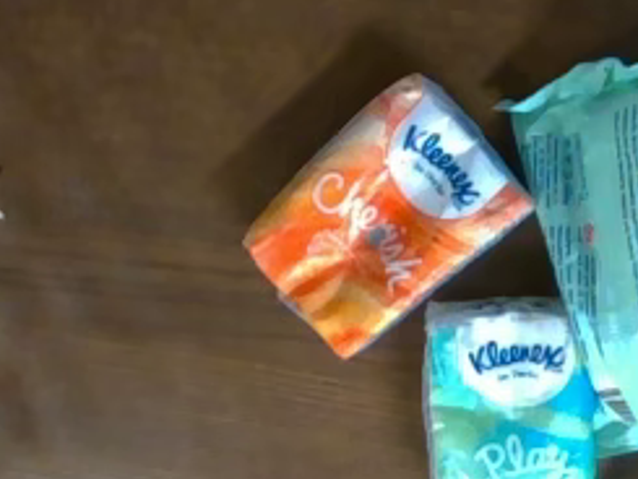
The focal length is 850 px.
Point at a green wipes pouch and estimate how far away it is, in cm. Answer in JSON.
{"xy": [511, 396], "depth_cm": 25.3}
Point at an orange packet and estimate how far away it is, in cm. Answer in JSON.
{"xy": [407, 196], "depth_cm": 24.9}
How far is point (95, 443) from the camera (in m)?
0.30
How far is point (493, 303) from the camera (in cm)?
25.5
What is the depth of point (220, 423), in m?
0.29
